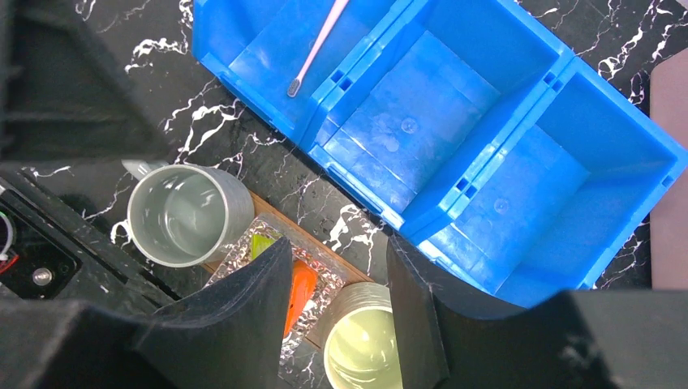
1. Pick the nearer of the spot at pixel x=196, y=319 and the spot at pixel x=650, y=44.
spot at pixel x=196, y=319
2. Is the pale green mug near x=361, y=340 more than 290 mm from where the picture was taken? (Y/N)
Y
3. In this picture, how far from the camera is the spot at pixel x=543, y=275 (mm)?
379
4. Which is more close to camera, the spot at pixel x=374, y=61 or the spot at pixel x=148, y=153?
spot at pixel x=148, y=153
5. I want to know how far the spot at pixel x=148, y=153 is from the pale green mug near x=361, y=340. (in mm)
303
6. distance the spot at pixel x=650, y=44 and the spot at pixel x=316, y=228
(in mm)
501
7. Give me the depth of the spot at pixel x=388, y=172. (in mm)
432
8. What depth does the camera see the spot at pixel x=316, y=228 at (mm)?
428
